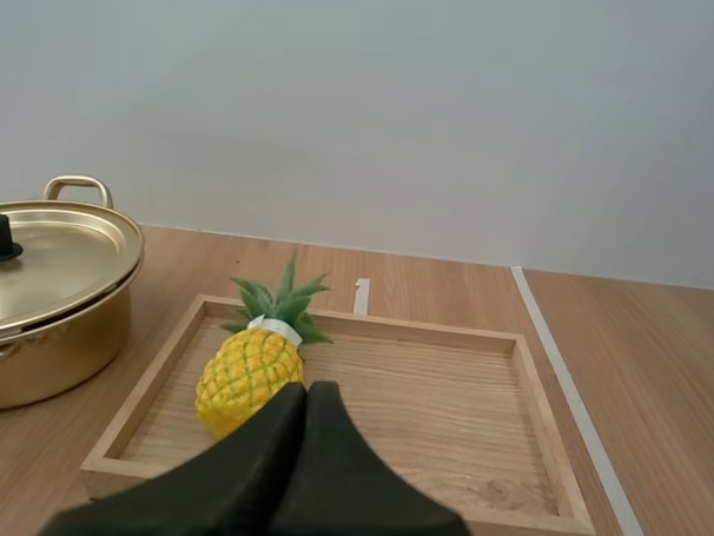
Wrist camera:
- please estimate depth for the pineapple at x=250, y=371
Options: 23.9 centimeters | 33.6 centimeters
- 23.9 centimeters
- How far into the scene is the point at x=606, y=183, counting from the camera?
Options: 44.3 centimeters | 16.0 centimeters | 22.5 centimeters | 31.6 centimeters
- 44.3 centimeters
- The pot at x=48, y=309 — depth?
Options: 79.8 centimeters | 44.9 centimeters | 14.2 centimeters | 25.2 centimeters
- 25.2 centimeters
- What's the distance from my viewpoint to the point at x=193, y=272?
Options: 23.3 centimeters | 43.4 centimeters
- 43.4 centimeters
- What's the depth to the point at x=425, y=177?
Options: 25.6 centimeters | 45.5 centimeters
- 45.5 centimeters
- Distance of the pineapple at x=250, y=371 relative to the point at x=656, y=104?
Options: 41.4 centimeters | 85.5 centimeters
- 41.4 centimeters
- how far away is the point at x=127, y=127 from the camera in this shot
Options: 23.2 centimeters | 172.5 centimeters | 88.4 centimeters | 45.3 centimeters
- 45.3 centimeters
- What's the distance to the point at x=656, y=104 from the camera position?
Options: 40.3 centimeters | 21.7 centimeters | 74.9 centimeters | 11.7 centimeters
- 40.3 centimeters
